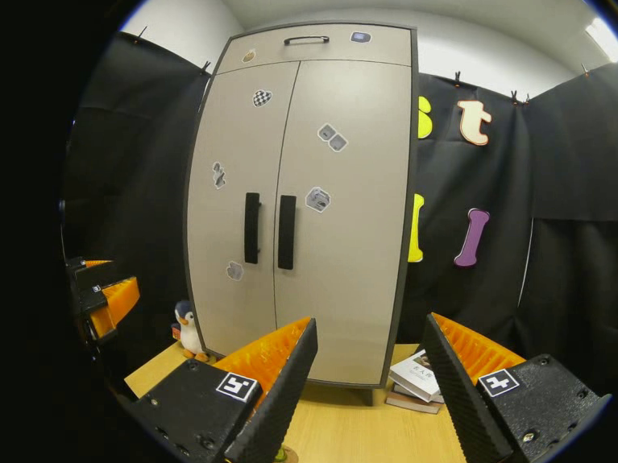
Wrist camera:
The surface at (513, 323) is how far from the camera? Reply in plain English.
Roughly 86.3cm from the viewpoint.
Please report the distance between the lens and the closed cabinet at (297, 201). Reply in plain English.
It's roughly 45.5cm from the lens.
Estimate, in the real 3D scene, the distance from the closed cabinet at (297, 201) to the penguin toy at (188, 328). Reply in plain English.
I'd say 57.8cm.
